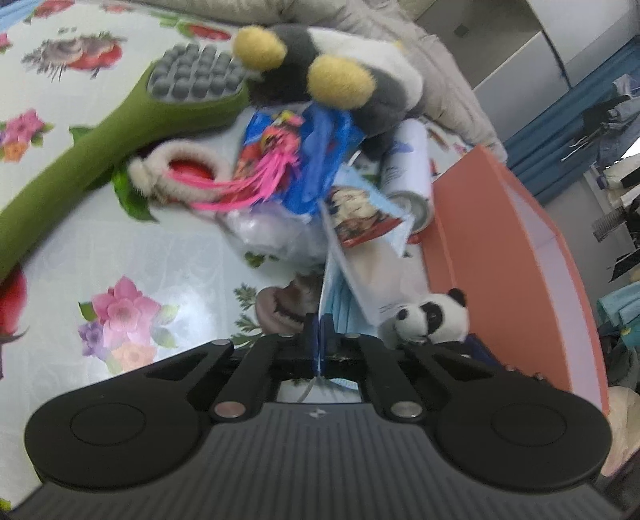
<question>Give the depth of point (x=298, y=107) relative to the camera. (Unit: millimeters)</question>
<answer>Approximately 237 millimeters</answer>
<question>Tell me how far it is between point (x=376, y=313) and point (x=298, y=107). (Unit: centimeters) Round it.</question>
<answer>Approximately 18 centimeters</answer>
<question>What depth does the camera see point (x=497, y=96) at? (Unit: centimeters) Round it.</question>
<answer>Approximately 158 centimeters</answer>
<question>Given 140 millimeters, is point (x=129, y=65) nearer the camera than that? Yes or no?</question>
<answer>No</answer>
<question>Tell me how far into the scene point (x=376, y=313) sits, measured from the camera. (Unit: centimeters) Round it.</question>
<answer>Approximately 17 centimeters</answer>
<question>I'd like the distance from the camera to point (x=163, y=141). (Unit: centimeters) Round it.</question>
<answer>Approximately 20 centimeters</answer>
